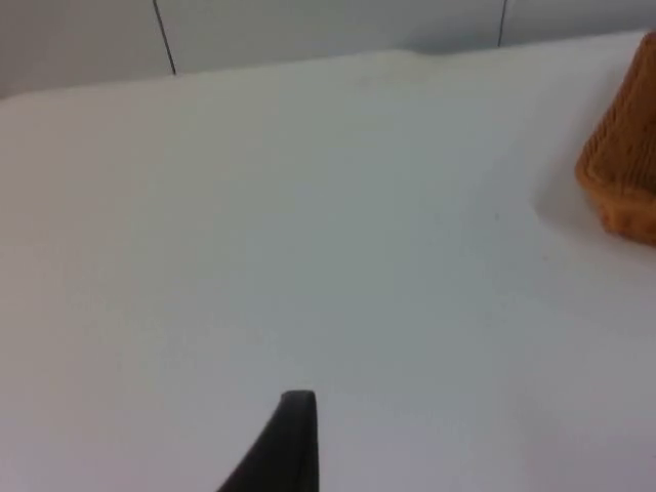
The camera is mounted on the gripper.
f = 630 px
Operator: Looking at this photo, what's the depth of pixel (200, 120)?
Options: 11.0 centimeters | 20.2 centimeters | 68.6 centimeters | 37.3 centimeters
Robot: 68.6 centimeters
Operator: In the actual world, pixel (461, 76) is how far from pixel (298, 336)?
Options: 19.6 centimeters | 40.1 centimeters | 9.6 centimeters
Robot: 40.1 centimeters
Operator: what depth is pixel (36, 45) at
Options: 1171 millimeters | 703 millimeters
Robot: 703 millimeters
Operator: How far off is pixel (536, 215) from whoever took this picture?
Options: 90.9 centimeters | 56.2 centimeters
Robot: 56.2 centimeters
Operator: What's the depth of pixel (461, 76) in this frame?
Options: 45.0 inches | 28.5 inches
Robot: 28.5 inches
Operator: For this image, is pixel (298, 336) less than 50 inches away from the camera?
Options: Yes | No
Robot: Yes
